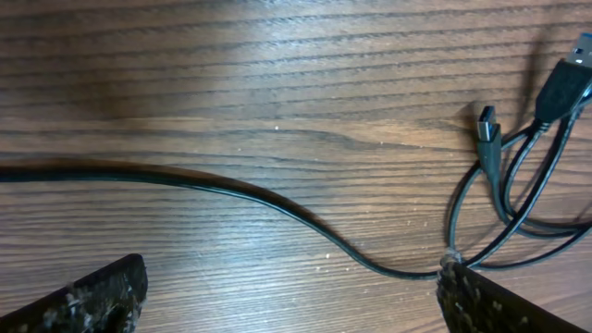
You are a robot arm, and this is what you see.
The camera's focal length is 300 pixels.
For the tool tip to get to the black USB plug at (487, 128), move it 99 millimetres right, 22 millimetres up and 77 millimetres forward.
